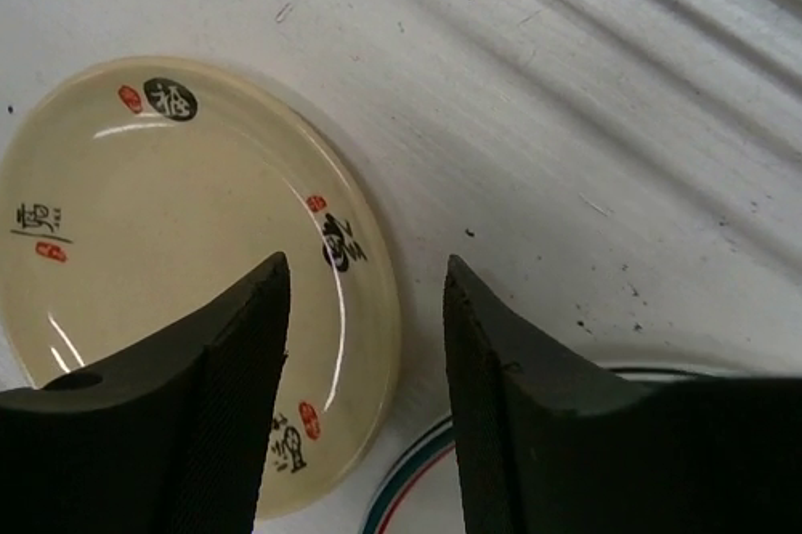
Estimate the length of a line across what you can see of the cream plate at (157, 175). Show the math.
Actual size: about 14.9 cm
Edge pixels: (7, 154), (395, 381)
Size in pixels = sqrt((395 - 7)^2 + (381 - 154)^2) = 450 px
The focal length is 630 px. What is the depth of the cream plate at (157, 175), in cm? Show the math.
Distance from the camera = focal length * actual size / size in pixels = 630 * 14.9 / 450 = 20.9 cm
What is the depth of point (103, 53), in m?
0.21
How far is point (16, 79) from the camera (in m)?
0.22
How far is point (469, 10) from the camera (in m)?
0.16
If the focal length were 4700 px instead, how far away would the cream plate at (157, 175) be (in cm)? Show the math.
Distance from the camera = focal length * actual size / size in pixels = 4700 * 14.9 / 450 = 155.6 cm
